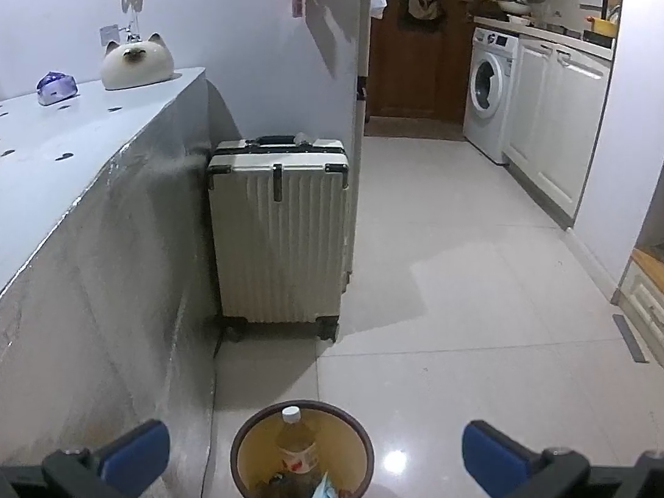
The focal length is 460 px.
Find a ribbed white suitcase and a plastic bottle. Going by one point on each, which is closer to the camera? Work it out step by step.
Ribbed white suitcase: pixel (277, 193), depth ~ 107.0 cm
Plastic bottle: pixel (297, 441), depth ~ 84.0 cm
Depths: 84.0 < 107.0
Answer: plastic bottle
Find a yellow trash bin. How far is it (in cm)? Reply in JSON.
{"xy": [345, 449], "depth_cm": 84.6}
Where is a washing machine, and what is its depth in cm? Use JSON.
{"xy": [494, 50], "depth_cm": 232.6}
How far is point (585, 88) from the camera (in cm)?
156.6
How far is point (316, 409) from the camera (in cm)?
84.9
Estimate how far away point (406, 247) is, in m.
1.79
